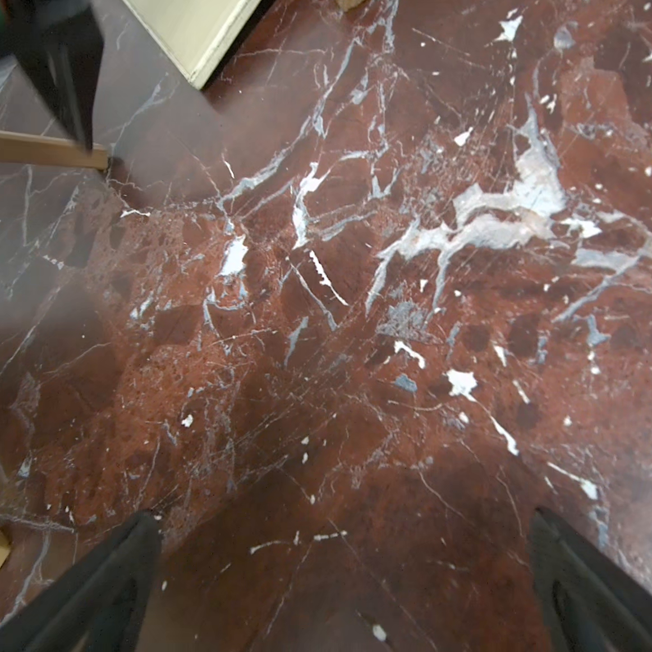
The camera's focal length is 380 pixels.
Prompt: Suppose you drive the end effector forward by 50 centimetres. Would you still come up short of the thin wooden board at [193, 14]? Return a boolean.
Response: false

Prompt: In the photo, does the thin wooden board at [193, 14] appear to the left of the hand? Return a boolean.
Response: true

Prompt: in the cam frame, jaws up or down toward the thin wooden board at [193, 14]
Response: up

